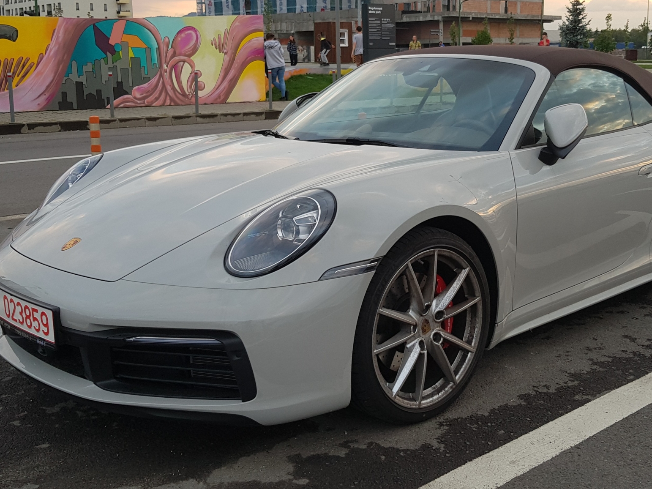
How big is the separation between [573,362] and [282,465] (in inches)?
59.0

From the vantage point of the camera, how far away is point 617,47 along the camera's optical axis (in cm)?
6482

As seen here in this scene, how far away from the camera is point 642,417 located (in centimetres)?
304

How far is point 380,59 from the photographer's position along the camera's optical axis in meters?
4.36

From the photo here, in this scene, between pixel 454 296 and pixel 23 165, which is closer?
pixel 454 296

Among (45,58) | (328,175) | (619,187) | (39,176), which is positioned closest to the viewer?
(328,175)

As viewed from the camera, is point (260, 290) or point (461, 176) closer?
point (260, 290)

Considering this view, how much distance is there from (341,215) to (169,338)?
68cm

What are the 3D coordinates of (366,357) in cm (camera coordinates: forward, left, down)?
(275, -14, 37)

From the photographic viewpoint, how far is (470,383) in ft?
11.1

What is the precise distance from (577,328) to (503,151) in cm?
118

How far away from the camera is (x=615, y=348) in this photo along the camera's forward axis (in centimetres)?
375

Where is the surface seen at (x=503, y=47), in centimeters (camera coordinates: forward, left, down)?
(398, -87, -97)

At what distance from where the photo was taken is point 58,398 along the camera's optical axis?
330cm

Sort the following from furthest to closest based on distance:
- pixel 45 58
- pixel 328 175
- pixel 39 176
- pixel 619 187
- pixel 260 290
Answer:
pixel 45 58 > pixel 39 176 > pixel 619 187 > pixel 328 175 > pixel 260 290

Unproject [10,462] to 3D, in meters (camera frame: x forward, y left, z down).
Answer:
(2.80, 1.03, 0.71)

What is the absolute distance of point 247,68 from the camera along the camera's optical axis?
22742 mm

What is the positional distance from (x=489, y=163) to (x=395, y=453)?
1181 mm

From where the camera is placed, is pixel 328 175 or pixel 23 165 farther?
pixel 23 165

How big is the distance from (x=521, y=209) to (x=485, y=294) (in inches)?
14.9

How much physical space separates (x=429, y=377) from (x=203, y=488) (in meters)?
0.95

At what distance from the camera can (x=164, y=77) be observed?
2099 cm

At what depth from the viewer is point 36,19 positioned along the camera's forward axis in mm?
18833
